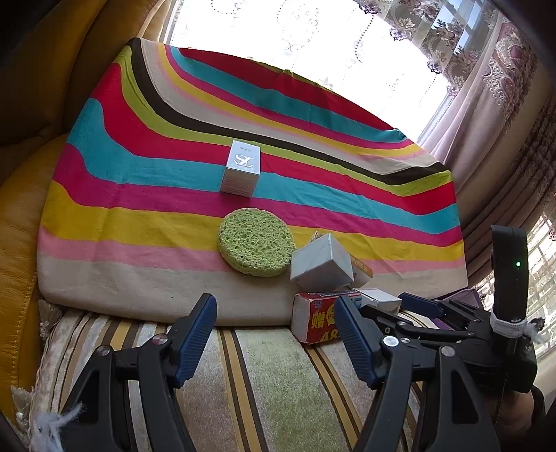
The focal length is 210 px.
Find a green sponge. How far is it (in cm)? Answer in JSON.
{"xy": [255, 242], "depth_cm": 20.0}
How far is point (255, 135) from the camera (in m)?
0.40
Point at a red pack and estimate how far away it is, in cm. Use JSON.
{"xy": [313, 324], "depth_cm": 15.5}
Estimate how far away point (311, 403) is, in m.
0.11
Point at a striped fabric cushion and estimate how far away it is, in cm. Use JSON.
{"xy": [261, 391], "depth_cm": 11.1}
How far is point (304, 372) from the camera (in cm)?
13.2
